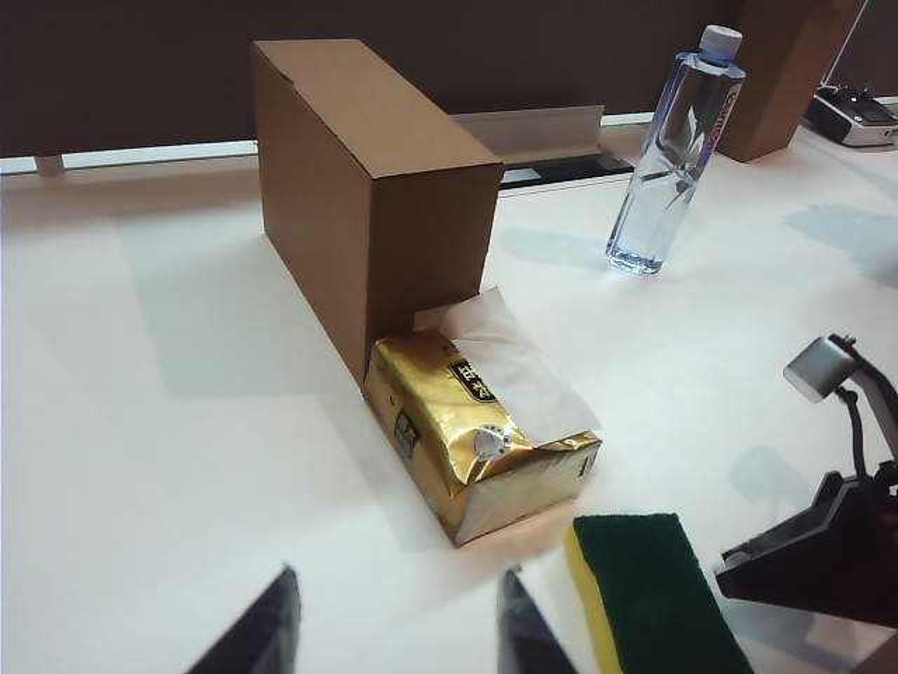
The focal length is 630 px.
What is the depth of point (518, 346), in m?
0.444
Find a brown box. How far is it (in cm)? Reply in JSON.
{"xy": [379, 188], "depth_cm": 36.4}
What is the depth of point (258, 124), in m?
0.534
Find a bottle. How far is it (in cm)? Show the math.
Position in the image: (703, 84)
Edge pixels: (646, 138), (707, 161)
Apparent span = sqrt((707 - 646)^2 + (161 - 138)^2) = 65 px
Real span: about 5.9 cm
Distance from the camera = focal length * real span / apparent span = 630 * 5.9 / 65 = 57.2 cm
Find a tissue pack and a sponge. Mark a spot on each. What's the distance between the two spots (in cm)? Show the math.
Tissue pack: pixel (484, 478), depth: about 35.5 cm
Sponge: pixel (653, 614), depth: about 33.9 cm
Difference across the image: about 11.2 cm
Depth difference = 35.5 - 33.9 = 1.6 cm
Straight-line distance = sqrt(difference across the image^2 + depth difference^2) = sqrt(11.2^2 + 1.6^2) = 11.3 cm
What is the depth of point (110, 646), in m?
0.308
